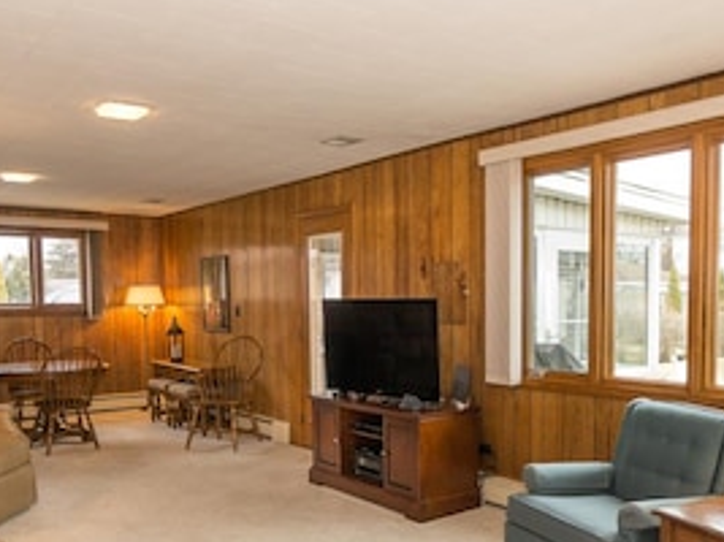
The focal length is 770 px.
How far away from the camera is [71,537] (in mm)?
4476

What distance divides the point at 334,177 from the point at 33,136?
2317mm

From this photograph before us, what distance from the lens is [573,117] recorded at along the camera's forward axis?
4583 mm

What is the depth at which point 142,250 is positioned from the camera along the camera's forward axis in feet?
33.3

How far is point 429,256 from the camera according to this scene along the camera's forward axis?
18.4 feet

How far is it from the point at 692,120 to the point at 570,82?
0.64 meters

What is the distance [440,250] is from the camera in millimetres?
5509

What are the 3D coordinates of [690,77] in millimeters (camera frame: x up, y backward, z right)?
(959, -3882, 1659)

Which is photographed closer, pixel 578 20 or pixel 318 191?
pixel 578 20

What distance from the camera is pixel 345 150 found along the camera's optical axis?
5822 millimetres

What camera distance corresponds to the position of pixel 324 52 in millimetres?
3646

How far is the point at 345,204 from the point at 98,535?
3255 mm

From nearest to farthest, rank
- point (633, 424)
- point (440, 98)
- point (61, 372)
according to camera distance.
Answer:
point (633, 424), point (440, 98), point (61, 372)

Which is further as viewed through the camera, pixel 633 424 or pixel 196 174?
pixel 196 174

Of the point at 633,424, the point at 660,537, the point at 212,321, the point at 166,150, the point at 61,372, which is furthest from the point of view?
the point at 212,321

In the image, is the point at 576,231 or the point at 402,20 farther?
the point at 576,231

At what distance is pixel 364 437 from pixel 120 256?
18.8 feet

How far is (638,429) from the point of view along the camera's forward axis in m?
3.43

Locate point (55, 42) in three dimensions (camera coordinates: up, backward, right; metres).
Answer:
(0.96, -3.57, -1.30)

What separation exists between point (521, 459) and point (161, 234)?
263 inches

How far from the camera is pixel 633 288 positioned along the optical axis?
4303 mm

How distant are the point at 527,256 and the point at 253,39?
2.27 meters

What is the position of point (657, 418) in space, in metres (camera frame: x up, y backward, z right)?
(-0.68, -3.36, 1.35)
